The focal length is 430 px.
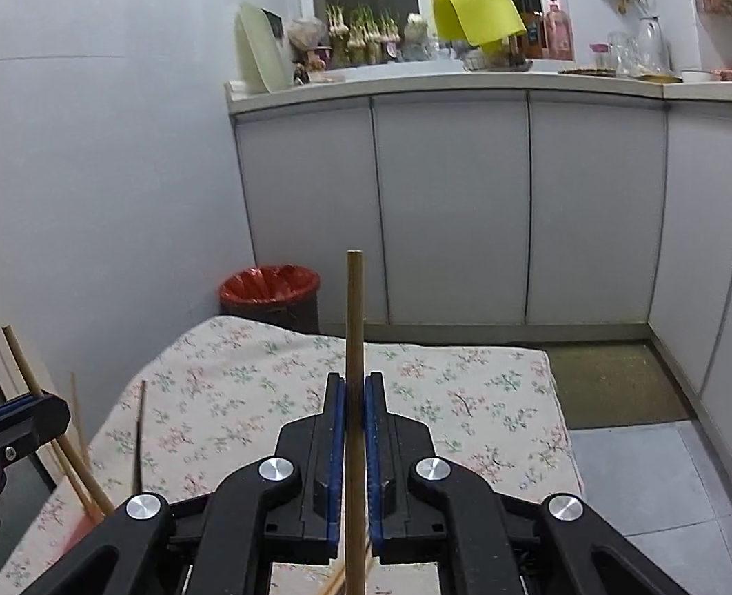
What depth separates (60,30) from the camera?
477mm

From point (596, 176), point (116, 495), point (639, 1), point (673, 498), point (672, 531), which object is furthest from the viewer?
point (639, 1)

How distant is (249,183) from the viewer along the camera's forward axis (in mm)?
1164

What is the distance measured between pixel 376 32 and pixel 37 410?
1685 millimetres

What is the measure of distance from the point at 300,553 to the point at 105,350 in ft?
2.541

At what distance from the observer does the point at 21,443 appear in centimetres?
11.4

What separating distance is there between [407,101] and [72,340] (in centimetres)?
91.4

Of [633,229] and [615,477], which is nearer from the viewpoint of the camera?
[615,477]

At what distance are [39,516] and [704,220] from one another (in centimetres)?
130.6

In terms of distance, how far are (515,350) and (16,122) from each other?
2.851 feet

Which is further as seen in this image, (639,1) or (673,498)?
(639,1)

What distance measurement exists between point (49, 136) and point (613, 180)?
4.086ft

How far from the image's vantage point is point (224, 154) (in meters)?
1.064

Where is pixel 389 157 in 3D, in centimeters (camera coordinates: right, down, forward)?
(6.0, -35.9, 105.2)

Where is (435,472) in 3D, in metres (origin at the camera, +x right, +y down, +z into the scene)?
(0.014, 0.034, 0.077)

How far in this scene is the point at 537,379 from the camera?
567 mm

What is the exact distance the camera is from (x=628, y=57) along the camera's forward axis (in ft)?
3.333

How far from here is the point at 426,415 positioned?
0.533 metres

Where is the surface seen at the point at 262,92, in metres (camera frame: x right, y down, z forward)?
(-0.309, -0.617, 1.149)

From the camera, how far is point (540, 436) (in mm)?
467

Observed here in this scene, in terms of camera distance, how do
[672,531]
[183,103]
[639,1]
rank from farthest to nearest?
[639,1] → [183,103] → [672,531]

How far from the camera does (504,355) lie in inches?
24.82
